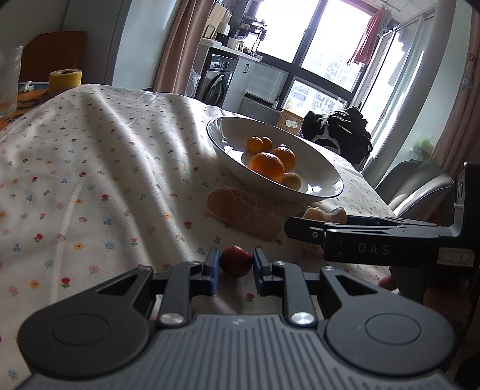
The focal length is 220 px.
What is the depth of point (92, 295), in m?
0.06
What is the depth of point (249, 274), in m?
0.17
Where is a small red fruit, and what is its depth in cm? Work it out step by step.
Position in the image: (236, 260)
Opposite edges: (230, 276), (241, 247)
Size in pixels = √((241 - 230)² + (276 - 247)²) = 31 px
Physical size ≈ 2.1 cm
Distance from the camera = focal length · physical size / size in pixels = 220 · 2.1 / 31 = 14.9 cm
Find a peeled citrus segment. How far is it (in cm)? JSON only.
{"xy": [326, 214], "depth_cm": 20.7}
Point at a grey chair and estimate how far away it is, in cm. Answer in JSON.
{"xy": [420, 183], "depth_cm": 86.1}
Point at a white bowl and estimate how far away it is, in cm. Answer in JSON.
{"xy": [228, 134], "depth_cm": 32.5}
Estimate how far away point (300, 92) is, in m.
2.54
